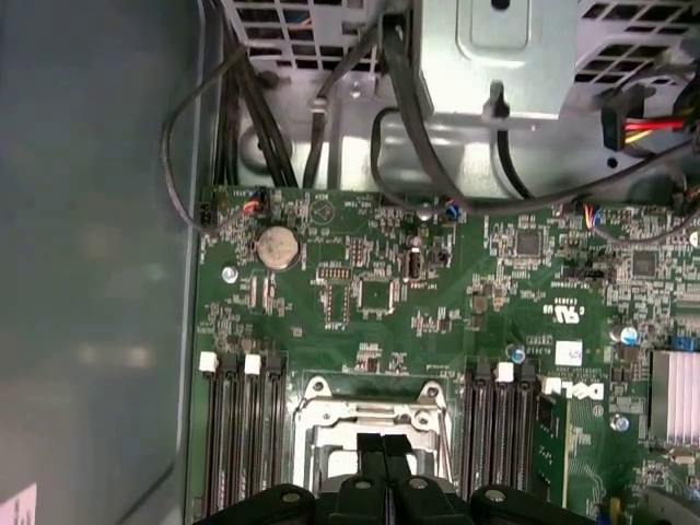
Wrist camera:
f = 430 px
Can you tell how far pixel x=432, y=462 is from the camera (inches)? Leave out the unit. 8.0
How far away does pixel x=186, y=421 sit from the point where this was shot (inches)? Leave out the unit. 8.3
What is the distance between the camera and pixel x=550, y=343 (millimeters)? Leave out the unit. 212
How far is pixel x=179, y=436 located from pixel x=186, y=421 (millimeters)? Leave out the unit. 8
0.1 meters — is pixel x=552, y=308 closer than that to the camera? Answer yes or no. no
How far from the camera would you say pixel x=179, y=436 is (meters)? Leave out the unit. 0.205
